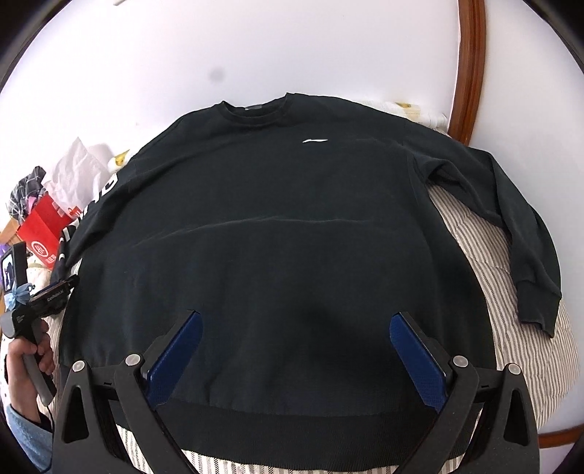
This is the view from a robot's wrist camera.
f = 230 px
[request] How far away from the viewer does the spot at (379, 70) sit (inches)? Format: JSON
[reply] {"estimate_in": 16.5}
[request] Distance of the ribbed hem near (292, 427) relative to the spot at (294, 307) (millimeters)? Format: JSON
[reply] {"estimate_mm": 102}
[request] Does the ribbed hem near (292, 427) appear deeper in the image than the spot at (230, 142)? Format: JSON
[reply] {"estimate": false}
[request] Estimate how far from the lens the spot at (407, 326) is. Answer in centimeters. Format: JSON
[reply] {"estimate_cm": 9.2}
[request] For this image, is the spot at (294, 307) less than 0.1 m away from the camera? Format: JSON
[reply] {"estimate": false}
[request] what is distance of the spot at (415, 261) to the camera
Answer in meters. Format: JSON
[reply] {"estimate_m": 0.203}
